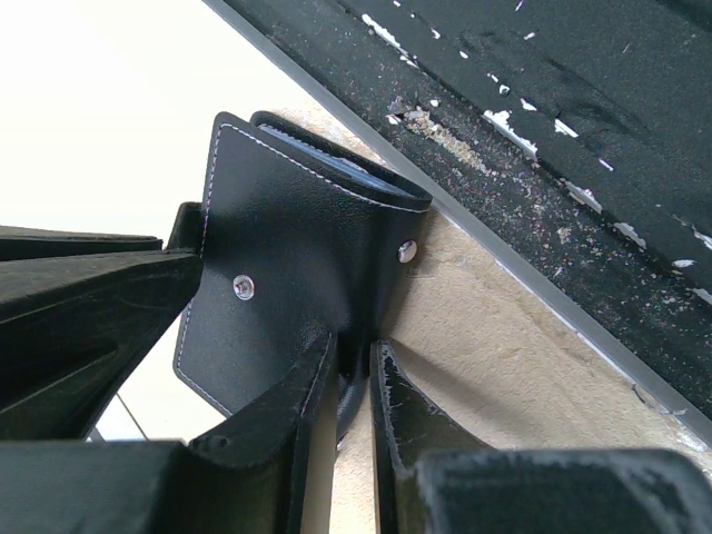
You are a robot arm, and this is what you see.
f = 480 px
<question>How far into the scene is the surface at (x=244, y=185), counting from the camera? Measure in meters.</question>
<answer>Roughly 0.152 m.</answer>
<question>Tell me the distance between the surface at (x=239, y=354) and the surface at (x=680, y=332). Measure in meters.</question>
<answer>It comes to 0.135 m.</answer>
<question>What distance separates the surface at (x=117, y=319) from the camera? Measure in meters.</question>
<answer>Roughly 0.124 m from the viewpoint.</answer>
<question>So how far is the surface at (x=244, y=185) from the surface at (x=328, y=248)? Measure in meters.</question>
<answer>It comes to 0.036 m.</answer>
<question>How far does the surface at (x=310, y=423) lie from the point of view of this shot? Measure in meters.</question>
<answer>The camera is 0.084 m from the surface at (x=310, y=423).</answer>
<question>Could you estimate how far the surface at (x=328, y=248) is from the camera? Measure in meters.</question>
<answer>About 0.140 m.</answer>
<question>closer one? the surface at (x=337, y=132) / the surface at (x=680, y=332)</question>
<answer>The surface at (x=680, y=332) sits closer.</answer>
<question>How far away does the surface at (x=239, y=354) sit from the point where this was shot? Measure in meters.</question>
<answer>0.169 m, roughly.</answer>
